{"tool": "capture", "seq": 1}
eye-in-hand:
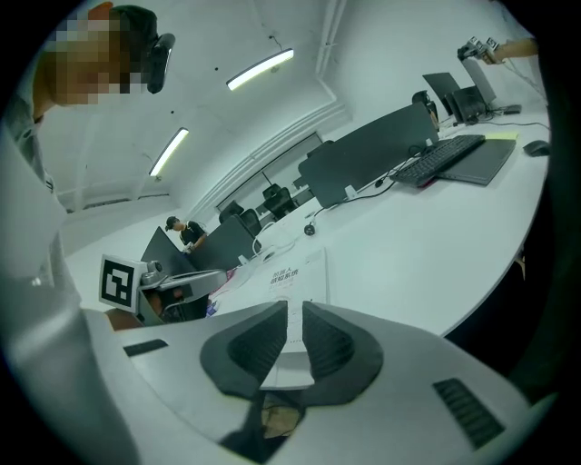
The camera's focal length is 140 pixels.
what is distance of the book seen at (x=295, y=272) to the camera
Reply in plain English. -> Along the camera's viewing axis, the book seen at (x=295, y=272) is 350 millimetres out.
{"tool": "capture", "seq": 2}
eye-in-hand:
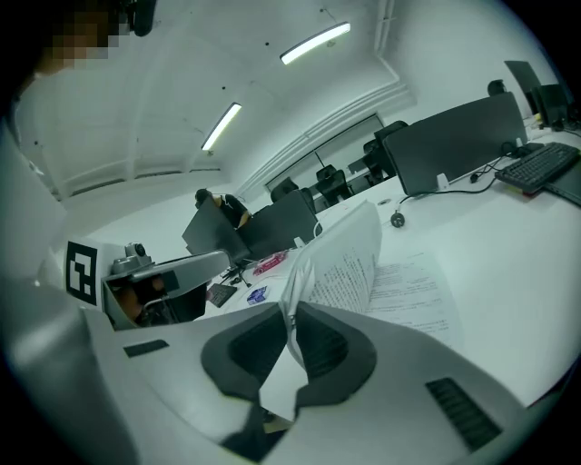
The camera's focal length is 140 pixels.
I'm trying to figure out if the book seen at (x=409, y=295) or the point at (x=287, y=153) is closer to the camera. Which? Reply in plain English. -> Out of the book seen at (x=409, y=295) and the point at (x=287, y=153), closest to the camera is the book seen at (x=409, y=295).
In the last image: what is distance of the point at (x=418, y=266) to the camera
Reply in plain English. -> The estimated depth of the point at (x=418, y=266) from the camera is 196 millimetres.
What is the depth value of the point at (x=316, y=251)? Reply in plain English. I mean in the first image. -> The distance between the lens and the point at (x=316, y=251) is 379 millimetres.
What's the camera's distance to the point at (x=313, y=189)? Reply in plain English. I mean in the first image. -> The distance from the camera to the point at (x=313, y=189) is 593 millimetres.
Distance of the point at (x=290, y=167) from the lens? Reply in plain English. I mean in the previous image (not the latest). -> The range from the camera to the point at (x=290, y=167) is 3490 millimetres.
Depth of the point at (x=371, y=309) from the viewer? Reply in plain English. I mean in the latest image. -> The camera sees the point at (x=371, y=309) at a depth of 191 millimetres.
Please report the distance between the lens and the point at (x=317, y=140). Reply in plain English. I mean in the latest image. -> The depth at the point at (x=317, y=140) is 2792 millimetres.
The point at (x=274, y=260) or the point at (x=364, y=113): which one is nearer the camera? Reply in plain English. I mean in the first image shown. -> For the point at (x=274, y=260) versus the point at (x=364, y=113), closer to the camera is the point at (x=274, y=260).
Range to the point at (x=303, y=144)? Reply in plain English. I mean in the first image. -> Along the camera's viewing axis, the point at (x=303, y=144) is 3263 millimetres out.
